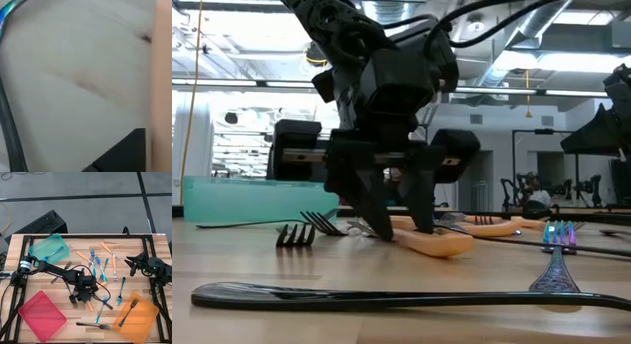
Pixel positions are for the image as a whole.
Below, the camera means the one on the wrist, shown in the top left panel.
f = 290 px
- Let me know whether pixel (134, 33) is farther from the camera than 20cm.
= nope
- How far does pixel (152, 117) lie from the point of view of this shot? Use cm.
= 11.5
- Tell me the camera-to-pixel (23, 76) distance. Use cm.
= 14.2
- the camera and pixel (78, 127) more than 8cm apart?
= yep
